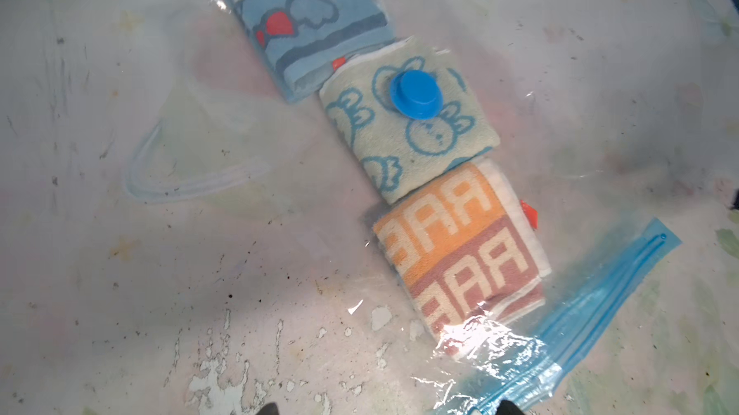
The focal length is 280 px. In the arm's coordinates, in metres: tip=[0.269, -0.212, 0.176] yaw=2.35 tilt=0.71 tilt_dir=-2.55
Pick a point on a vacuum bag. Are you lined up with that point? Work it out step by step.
Vacuum bag: pixel (476, 369)
Where the gripper would land if lowered straight down: (359, 350)
Error right in the image ≈ 0.109 m
Error up in the image ≈ -0.018 m
Image right, in the arm's axes = (cos(yaw), sin(yaw)) = (cos(2.35), sin(2.35)) = (-0.703, 0.711)
Image up, in the arm's axes = (-sin(yaw), cos(yaw)) = (-0.711, -0.703)
Move = error right × image right + error up × image up = 0.109 × (-0.703, 0.711) + (-0.018) × (-0.711, -0.703) = (-0.064, 0.090) m
Goal = tip + move = (0.269, -0.212) + (-0.064, 0.090) = (0.205, -0.122) m
Length of the move = √((-0.064)² + 0.090²) = 0.110 m
Lined up (within 0.02 m)? 0.110 ≥ 0.02, so no
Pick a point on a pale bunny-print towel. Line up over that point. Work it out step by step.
Pale bunny-print towel: pixel (412, 155)
Where the gripper would land if lowered straight down: (359, 350)
Error right in the image ≈ 0.043 m
Error up in the image ≈ 0.166 m
Image right, in the arm's axes = (cos(yaw), sin(yaw)) = (cos(2.35), sin(2.35)) = (-0.703, 0.711)
Image up, in the arm's axes = (-sin(yaw), cos(yaw)) = (-0.711, -0.703)
Move = error right × image right + error up × image up = 0.043 × (-0.703, 0.711) + 0.166 × (-0.711, -0.703) = (-0.148, -0.086) m
Goal = tip + move = (0.269, -0.212) + (-0.148, -0.086) = (0.121, -0.298) m
Length of the move = √((-0.148)² + (-0.086)²) = 0.171 m
Already lined up (within 0.02 m)? 0.171 ≥ 0.02, so no
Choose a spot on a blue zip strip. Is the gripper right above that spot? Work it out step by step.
Blue zip strip: pixel (601, 309)
Where the gripper would land if lowered straight down: (359, 350)
Error right in the image ≈ 0.252 m
Error up in the image ≈ 0.034 m
Image right, in the arm's axes = (cos(yaw), sin(yaw)) = (cos(2.35), sin(2.35)) = (-0.703, 0.711)
Image up, in the arm's axes = (-sin(yaw), cos(yaw)) = (-0.711, -0.703)
Move = error right × image right + error up × image up = 0.252 × (-0.703, 0.711) + 0.034 × (-0.711, -0.703) = (-0.201, 0.155) m
Goal = tip + move = (0.269, -0.212) + (-0.201, 0.155) = (0.068, -0.057) m
Length of the move = √((-0.201)² + 0.155²) = 0.254 m
Lined up (within 0.02 m)? 0.254 ≥ 0.02, so no
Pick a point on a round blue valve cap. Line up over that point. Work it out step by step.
Round blue valve cap: pixel (416, 94)
Where the gripper would land if lowered straight down: (359, 350)
Error right in the image ≈ 0.045 m
Error up in the image ≈ 0.219 m
Image right, in the arm's axes = (cos(yaw), sin(yaw)) = (cos(2.35), sin(2.35)) = (-0.703, 0.711)
Image up, in the arm's axes = (-sin(yaw), cos(yaw)) = (-0.711, -0.703)
Move = error right × image right + error up × image up = 0.045 × (-0.703, 0.711) + 0.219 × (-0.711, -0.703) = (-0.187, -0.122) m
Goal = tip + move = (0.269, -0.212) + (-0.187, -0.122) = (0.082, -0.334) m
Length of the move = √((-0.187)² + (-0.122)²) = 0.223 m
Already lined up (within 0.02 m)? 0.223 ≥ 0.02, so no
